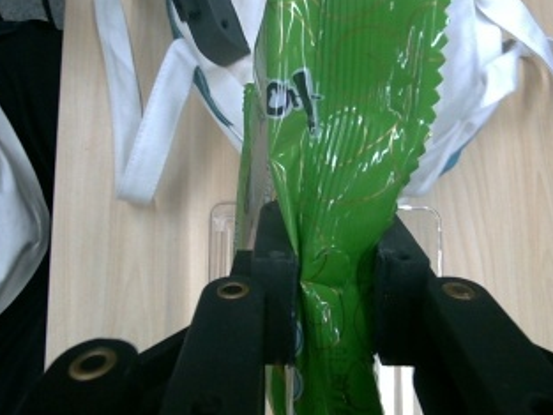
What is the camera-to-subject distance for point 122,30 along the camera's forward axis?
33.1 cm

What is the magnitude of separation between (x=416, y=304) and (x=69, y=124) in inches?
12.92

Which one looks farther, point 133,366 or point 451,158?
point 451,158

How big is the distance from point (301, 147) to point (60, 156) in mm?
304

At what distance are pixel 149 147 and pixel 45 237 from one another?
174 millimetres

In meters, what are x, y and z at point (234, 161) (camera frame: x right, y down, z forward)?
(-0.036, -0.039, 0.329)

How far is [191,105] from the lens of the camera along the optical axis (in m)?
0.332

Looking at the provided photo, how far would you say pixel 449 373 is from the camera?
61mm

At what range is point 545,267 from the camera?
340 millimetres

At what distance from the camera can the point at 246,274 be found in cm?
7.9

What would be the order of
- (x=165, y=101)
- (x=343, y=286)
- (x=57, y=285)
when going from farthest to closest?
1. (x=57, y=285)
2. (x=165, y=101)
3. (x=343, y=286)

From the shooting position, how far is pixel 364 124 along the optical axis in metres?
0.075

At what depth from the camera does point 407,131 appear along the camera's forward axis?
0.075 meters

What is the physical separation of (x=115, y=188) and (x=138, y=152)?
6.9cm

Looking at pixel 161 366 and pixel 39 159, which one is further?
pixel 39 159

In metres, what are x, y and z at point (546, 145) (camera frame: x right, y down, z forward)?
(0.258, -0.059, 0.354)

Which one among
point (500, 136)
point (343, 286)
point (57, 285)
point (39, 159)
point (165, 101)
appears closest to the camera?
point (343, 286)

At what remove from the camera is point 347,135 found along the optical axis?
0.075m

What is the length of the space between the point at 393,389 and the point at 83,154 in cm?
32.1

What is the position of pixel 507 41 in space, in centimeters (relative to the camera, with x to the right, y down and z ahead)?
(17.3, -12.5, 27.9)

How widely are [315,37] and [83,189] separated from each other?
0.968ft

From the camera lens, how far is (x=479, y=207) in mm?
341

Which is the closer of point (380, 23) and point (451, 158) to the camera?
point (380, 23)
